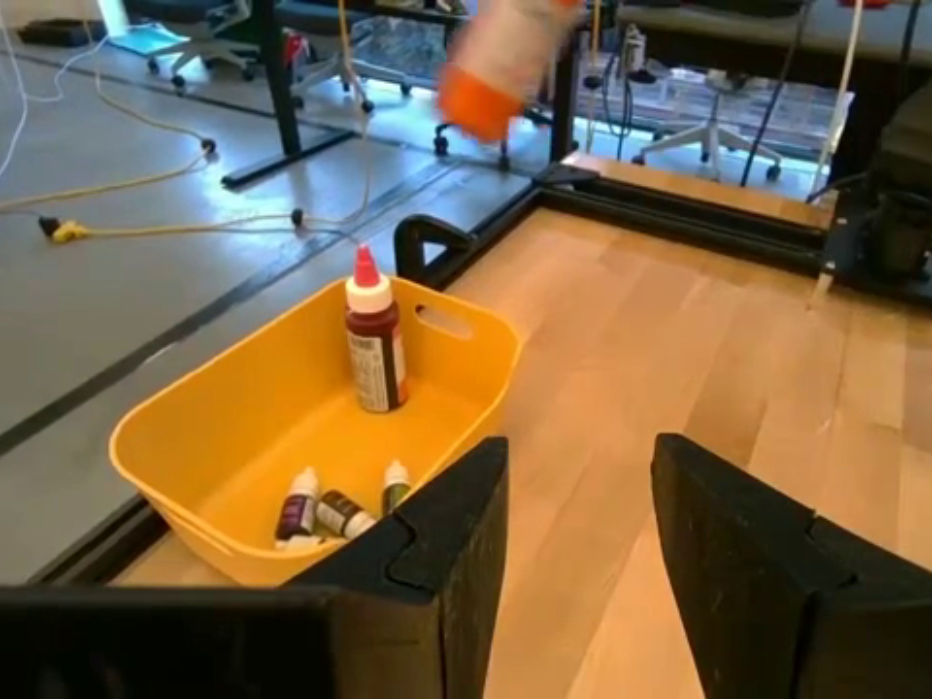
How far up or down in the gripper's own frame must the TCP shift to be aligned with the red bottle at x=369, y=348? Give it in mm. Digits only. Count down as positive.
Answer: 79
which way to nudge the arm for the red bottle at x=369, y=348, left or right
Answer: left
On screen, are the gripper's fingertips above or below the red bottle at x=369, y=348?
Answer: below
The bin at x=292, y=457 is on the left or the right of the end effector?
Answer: left
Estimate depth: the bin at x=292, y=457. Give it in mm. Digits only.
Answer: 402
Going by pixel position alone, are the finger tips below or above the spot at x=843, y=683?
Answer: above
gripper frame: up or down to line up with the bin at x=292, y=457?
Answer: down
